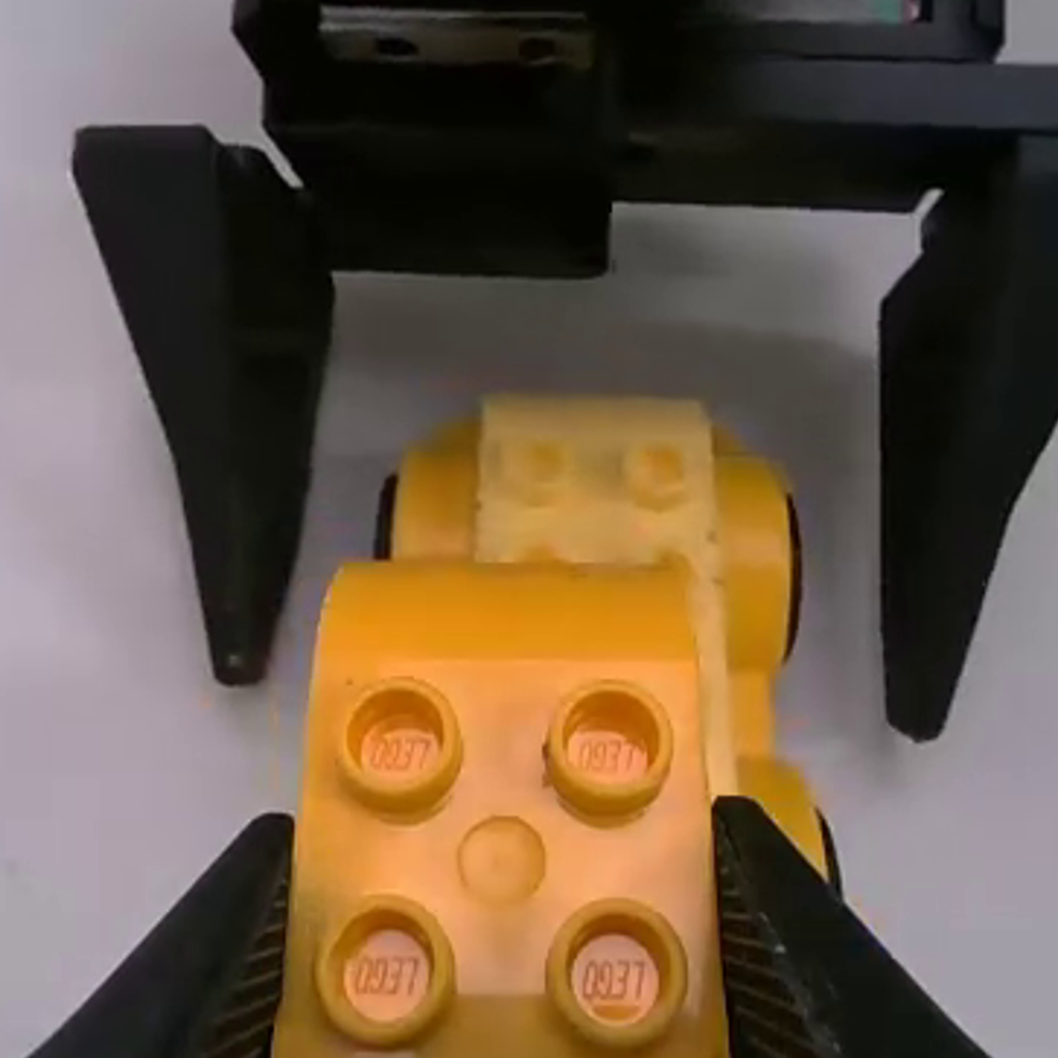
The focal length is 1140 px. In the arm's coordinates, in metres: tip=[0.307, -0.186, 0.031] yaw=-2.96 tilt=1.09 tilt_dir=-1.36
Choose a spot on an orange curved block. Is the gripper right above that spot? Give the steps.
Orange curved block: pixel (502, 840)
Spot straight below the gripper: (503, 869)
Offset right in the picture ≈ 0.001 m
Offset up in the picture ≈ -0.001 m
Picture right, in the arm's axes = (cos(yaw), sin(yaw)) = (cos(-2.96), sin(-2.96)) = (-0.984, -0.181)
Picture up, in the arm's axes = (-sin(yaw), cos(yaw)) = (0.181, -0.984)
Move = offset right × picture right + offset up × picture up = 0.001 × (-0.984, -0.181) + (-0.001) × (0.181, -0.984) = (-0.001, 0.001) m
Goal = tip + move = (0.307, -0.186) + (-0.001, 0.001) = (0.306, -0.185) m
Length of the move = √((-0.001)² + 0.001²) = 0.001 m
Lined up (within 0.02 m)? 0.001 < 0.02, so yes
